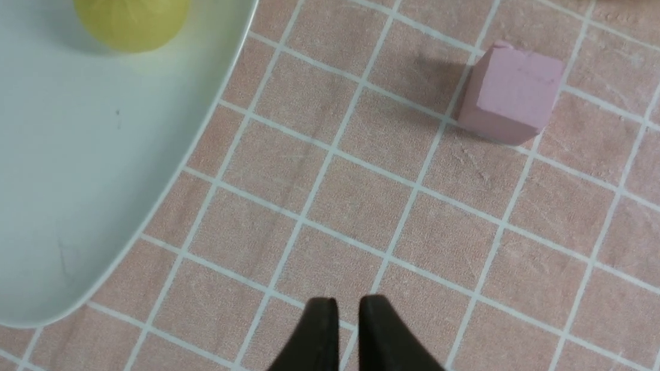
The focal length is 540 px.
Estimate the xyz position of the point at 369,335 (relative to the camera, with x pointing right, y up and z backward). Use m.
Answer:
(0.007, -0.027, -0.096)

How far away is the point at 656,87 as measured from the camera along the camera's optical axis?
29.8 cm

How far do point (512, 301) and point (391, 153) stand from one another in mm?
98

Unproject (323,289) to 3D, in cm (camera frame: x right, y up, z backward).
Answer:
(-0.4, -5.3, -27.8)

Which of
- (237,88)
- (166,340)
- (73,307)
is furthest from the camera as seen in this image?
(237,88)

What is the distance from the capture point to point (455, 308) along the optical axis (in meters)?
0.28

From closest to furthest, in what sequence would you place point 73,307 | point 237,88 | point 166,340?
point 73,307 → point 166,340 → point 237,88

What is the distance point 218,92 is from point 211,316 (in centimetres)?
11.3

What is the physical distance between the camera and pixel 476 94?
0.26 metres

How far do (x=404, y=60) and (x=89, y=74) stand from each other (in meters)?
0.17

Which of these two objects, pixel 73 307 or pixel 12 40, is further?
pixel 12 40

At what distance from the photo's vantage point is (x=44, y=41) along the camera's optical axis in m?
0.28

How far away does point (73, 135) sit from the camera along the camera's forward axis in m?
0.28

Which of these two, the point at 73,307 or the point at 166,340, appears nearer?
the point at 73,307

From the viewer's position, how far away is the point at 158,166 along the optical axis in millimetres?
273

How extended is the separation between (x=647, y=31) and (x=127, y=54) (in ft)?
0.92

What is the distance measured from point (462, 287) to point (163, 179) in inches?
6.30

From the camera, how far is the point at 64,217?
10.70 inches

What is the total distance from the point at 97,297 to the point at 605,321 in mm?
258

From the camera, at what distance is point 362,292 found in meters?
0.28

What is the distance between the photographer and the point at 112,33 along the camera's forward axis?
0.26 metres

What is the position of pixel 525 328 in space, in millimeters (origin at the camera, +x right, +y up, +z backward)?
(99, -73, -278)
